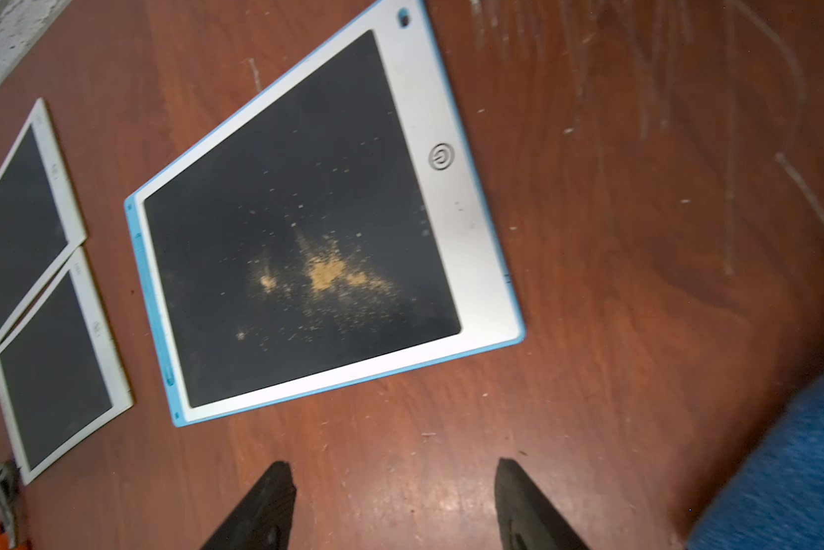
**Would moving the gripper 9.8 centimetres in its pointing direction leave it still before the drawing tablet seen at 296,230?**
Yes

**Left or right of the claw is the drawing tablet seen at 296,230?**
left

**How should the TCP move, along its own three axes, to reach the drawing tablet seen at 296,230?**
6.7 centimetres left, 2.4 centimetres up, 14.8 centimetres forward

